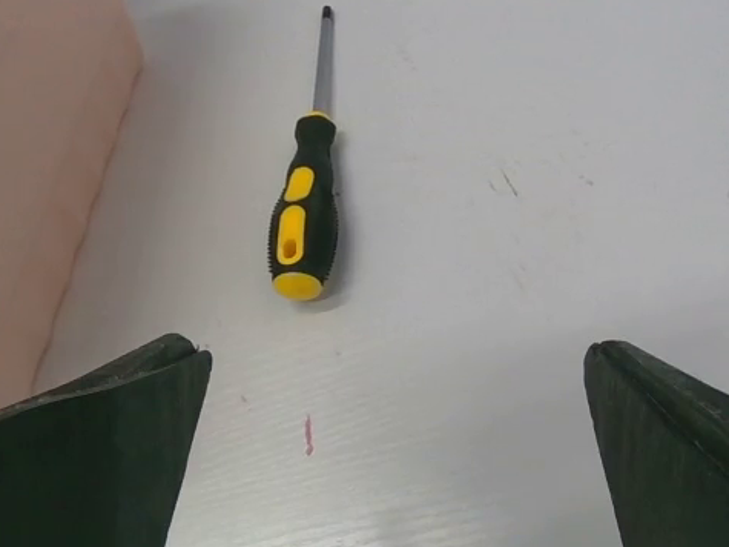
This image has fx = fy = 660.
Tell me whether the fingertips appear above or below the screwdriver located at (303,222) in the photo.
Below
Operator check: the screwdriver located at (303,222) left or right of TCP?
Left
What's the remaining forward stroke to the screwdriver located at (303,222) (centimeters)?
Approx. 11.6 centimeters
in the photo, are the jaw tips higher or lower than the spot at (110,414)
Higher
